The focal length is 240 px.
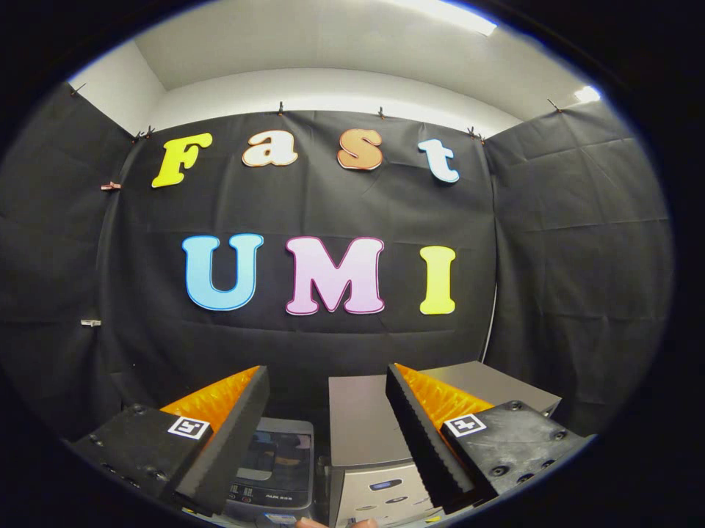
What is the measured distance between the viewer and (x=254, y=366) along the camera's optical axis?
29.36 inches

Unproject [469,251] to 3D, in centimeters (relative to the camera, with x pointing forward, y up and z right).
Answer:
(93.7, 6.3, 49.8)

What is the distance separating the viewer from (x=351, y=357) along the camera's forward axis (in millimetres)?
811

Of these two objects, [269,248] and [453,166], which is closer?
[269,248]

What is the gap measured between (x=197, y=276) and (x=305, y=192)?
551mm

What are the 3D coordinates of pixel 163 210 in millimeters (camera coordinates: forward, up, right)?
(765, 275, -790)

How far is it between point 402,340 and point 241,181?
3.119 ft

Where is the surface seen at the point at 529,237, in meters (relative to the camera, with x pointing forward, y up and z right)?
(0.822, 0.137, 0.765)

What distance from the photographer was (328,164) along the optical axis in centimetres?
90.2

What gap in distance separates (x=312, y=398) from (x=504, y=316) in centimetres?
88.2

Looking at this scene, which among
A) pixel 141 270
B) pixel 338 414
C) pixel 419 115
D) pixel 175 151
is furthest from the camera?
pixel 419 115

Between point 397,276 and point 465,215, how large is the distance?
17.95 inches

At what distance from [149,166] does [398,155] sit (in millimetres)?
1213

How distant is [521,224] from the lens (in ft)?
2.830

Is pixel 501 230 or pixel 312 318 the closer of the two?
pixel 312 318

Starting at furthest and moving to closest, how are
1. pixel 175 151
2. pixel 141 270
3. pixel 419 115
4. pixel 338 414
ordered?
pixel 419 115
pixel 175 151
pixel 141 270
pixel 338 414

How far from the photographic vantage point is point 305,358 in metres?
0.784

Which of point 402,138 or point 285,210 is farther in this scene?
point 402,138

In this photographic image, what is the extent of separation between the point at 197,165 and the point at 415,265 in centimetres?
105.4

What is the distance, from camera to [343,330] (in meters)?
0.823

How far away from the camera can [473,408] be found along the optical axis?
0.260 feet

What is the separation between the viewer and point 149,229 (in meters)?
0.741

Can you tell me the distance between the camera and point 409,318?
864 mm
